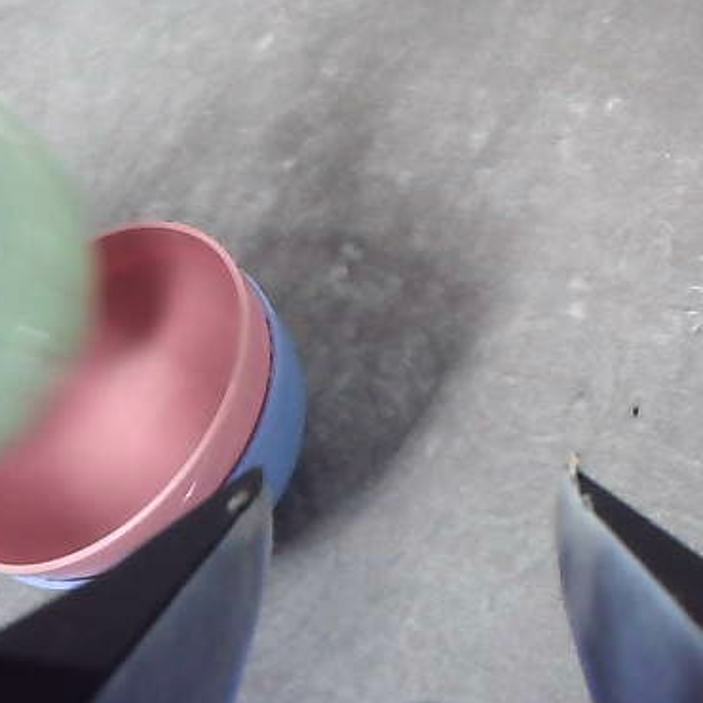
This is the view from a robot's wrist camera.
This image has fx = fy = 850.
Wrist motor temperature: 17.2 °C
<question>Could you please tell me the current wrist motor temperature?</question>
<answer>The wrist motor temperature is 17.2 °C.</answer>
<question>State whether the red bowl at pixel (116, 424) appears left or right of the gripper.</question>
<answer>left</answer>
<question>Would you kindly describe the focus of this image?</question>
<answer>Somewhat soft and blurry</answer>
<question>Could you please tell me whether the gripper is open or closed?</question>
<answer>The gripper is open.</answer>
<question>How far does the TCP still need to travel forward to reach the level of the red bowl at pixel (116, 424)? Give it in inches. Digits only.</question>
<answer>9.0</answer>
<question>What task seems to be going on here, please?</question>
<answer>Possibly stacking or nesting bowls</answer>
